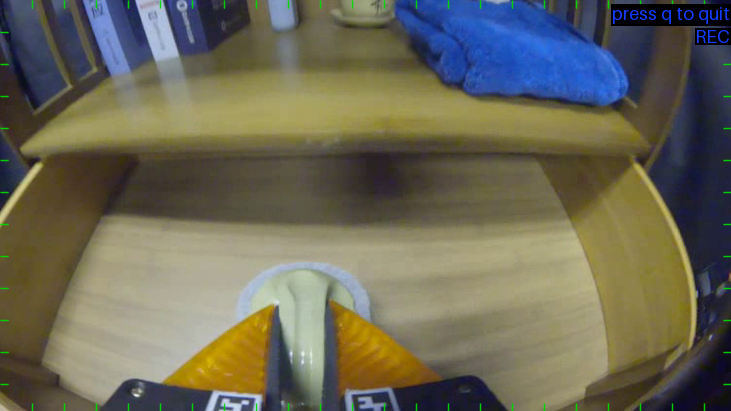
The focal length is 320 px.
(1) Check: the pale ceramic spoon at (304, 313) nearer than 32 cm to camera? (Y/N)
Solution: Y
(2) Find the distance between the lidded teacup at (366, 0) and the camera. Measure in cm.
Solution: 28.7
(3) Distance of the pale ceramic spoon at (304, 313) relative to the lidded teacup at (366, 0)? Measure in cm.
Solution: 35.1
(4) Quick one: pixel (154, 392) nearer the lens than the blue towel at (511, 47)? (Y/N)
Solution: Y
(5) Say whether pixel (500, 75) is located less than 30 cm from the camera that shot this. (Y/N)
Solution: Y
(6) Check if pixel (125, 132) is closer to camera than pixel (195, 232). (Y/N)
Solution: Y
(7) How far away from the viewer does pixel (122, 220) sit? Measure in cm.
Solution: 26.2
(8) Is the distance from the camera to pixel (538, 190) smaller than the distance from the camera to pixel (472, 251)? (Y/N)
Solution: N
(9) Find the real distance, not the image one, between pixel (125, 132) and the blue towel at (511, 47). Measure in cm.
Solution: 26.9
